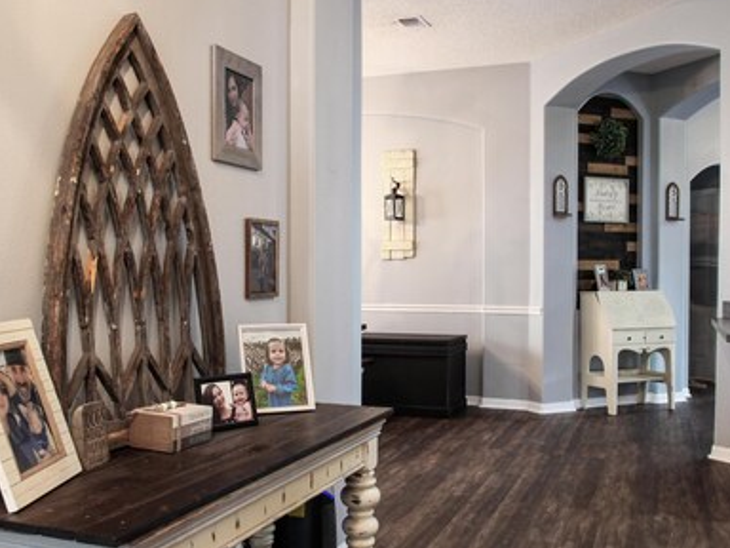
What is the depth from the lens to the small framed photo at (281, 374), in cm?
230.1
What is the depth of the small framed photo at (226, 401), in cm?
206.8
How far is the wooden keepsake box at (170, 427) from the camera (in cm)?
178.2
